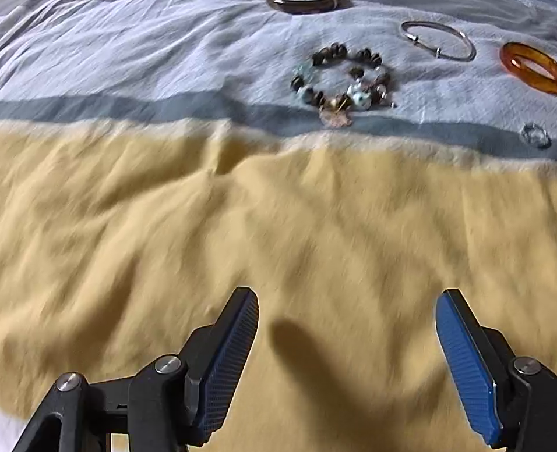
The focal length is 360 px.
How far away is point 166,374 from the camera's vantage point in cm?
7.8

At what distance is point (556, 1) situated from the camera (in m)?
0.392

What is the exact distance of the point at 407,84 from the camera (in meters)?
0.220

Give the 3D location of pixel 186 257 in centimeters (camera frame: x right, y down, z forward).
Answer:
(-4.0, 1.4, 15.1)

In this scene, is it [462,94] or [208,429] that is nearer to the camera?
[208,429]

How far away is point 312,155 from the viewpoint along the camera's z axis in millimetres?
184

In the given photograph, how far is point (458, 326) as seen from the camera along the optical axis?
90 mm

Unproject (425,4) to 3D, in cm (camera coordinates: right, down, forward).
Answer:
(14.4, -23.2, 30.0)

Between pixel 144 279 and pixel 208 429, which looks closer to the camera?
pixel 208 429

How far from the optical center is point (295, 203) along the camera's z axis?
0.164 m

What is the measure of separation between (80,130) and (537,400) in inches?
10.02

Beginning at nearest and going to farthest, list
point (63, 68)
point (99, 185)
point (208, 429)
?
point (208, 429)
point (99, 185)
point (63, 68)

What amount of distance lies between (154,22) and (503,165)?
0.300m

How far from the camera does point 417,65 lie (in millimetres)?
233

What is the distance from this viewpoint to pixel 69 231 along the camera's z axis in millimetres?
164

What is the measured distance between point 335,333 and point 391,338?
2.2 cm

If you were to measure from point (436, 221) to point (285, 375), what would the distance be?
100mm

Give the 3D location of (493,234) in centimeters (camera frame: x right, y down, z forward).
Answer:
(10.5, 0.6, 15.4)

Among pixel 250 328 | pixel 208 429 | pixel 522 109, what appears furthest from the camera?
pixel 522 109

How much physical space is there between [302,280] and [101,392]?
0.090 meters

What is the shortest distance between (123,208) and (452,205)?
0.166 meters

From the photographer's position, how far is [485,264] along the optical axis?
14.5 cm

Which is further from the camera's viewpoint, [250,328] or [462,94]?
[462,94]
